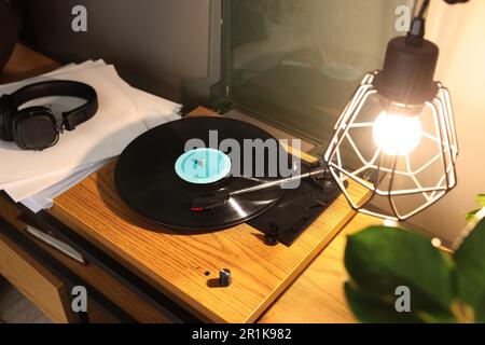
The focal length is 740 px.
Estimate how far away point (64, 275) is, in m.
1.413
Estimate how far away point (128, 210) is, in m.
1.222
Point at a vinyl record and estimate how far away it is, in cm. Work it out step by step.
Location: (177, 180)
Edges: (114, 174), (278, 176)
Apparent span = √((278 - 114)² + (176 - 174)²) = 164 px
Actual span ≈ 27.4 cm
Distance = focal length · actual span / apparent span = 740 · 27.4 / 164 = 123.6 cm
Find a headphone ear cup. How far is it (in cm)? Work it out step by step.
Location: (35, 128)
Edges: (12, 125), (58, 133)
Apparent span = √((58 - 12)² + (133 - 125)²) = 47 px
Actual span ≈ 8.4 cm
Distance = focal length · actual span / apparent span = 740 · 8.4 / 47 = 132.3 cm
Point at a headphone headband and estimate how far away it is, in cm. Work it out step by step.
Location: (61, 91)
Edges: (7, 96), (97, 107)
Apparent span = √((97 - 7)² + (107 - 96)²) = 91 px
Actual span ≈ 18.5 cm
Distance = focal length · actual span / apparent span = 740 · 18.5 / 91 = 150.4 cm
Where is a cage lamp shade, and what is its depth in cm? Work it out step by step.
Location: (398, 136)
Edges: (385, 218), (411, 41)
Apparent span = √((411 - 385)² + (218 - 41)²) = 179 px
Actual span ≈ 25.8 cm
Distance = focal length · actual span / apparent span = 740 · 25.8 / 179 = 106.7 cm
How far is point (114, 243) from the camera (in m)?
1.165
